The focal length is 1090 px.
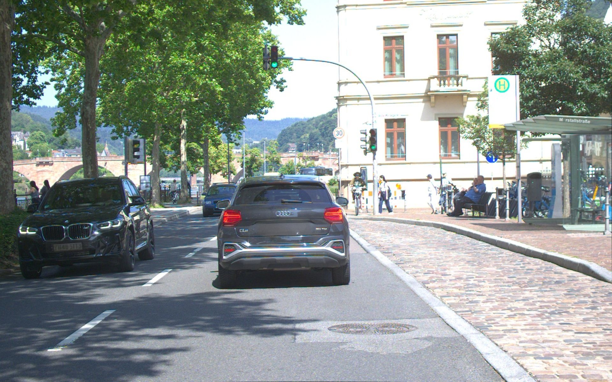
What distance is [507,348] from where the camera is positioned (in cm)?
899

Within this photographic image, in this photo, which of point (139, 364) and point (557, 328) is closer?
point (139, 364)

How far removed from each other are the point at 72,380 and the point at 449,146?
156 feet

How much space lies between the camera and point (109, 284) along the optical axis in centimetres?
1633

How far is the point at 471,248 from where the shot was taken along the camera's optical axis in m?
20.7

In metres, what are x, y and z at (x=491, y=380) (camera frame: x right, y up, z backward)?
(1.35, -1.39, -7.89)

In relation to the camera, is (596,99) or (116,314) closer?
(116,314)

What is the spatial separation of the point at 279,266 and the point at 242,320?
2.40 m

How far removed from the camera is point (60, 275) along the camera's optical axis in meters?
18.8

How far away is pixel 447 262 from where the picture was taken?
17.8 m

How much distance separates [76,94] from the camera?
6034cm

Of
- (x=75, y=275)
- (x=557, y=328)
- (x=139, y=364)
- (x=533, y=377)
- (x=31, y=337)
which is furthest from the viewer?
(x=75, y=275)

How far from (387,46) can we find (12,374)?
4751 centimetres

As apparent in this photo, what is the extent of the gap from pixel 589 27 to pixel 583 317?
63.3 feet

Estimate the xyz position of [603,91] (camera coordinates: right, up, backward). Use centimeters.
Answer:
(789, 249, -2875)

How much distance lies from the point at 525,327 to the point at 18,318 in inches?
231

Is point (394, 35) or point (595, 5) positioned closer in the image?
point (595, 5)

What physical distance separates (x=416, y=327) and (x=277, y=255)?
133 inches

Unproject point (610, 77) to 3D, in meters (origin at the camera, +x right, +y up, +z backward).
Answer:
(8.20, 2.91, -29.20)

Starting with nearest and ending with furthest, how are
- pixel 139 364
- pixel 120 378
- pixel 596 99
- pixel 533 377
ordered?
1. pixel 533 377
2. pixel 120 378
3. pixel 139 364
4. pixel 596 99

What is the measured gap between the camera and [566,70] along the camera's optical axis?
1116 inches

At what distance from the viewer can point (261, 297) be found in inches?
531

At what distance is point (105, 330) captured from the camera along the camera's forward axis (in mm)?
10983
